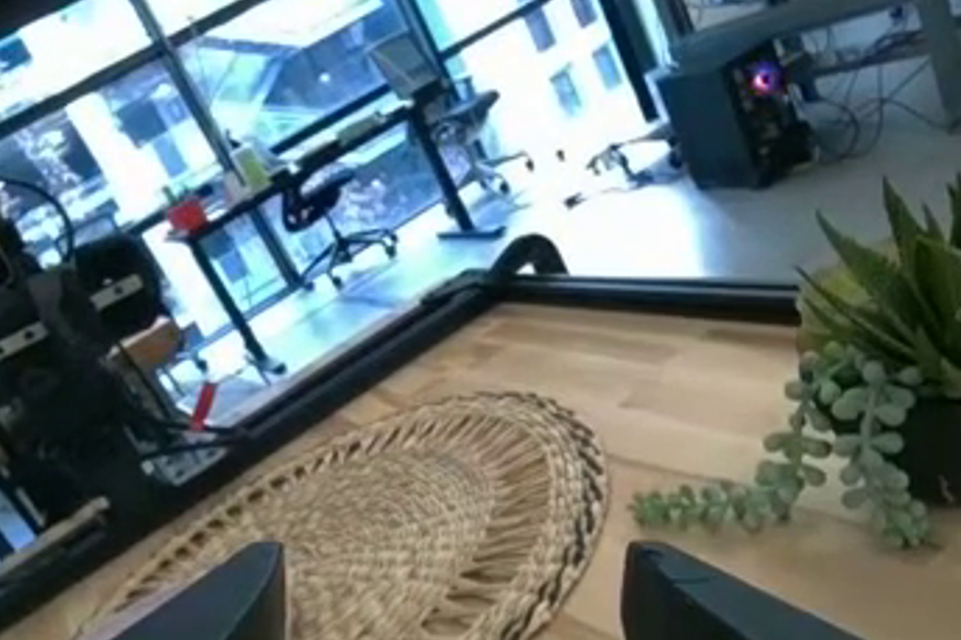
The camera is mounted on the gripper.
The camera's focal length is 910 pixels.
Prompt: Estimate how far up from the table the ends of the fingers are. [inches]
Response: 7.2

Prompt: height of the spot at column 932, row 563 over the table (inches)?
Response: 0.0

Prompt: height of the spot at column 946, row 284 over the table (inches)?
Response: 3.9

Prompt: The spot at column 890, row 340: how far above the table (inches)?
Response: 3.2

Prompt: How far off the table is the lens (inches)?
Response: 9.6

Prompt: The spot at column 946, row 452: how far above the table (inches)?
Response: 1.5

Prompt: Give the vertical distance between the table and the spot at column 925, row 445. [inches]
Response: 1.7

